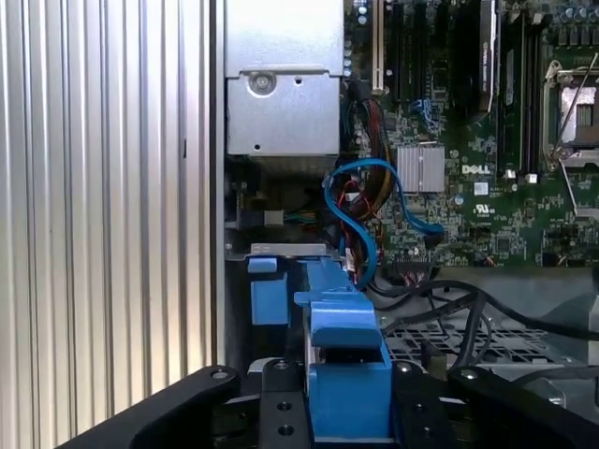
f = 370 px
[request] Let me know the depth of point (437, 306). Round it.
[reply] Around 14 inches.
[request] If I'm looking through this camera, how far away is point (180, 97)? Round it.
[reply] Around 15 inches.
[request] How far is point (576, 432) from where the picture was taken? Round it.
[reply] Around 3 inches.
[request] What is the depth value of the bright blue carrier at (347, 373)? Round it.
[reply] Around 4 inches.
